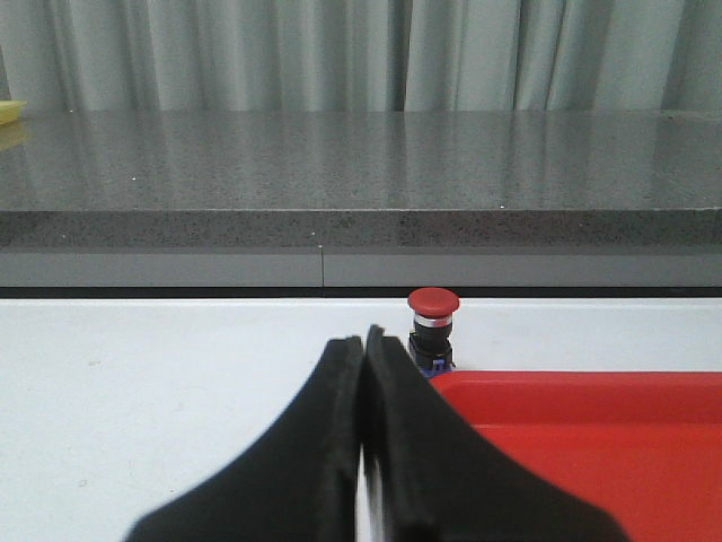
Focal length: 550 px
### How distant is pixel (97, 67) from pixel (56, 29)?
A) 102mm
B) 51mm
A

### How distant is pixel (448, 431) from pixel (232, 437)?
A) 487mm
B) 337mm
B

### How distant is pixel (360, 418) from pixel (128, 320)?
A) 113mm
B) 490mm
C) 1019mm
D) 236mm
B

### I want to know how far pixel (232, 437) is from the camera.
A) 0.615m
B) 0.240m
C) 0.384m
C

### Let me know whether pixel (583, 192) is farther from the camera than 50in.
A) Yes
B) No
B

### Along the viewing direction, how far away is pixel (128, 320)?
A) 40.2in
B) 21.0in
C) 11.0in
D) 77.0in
B

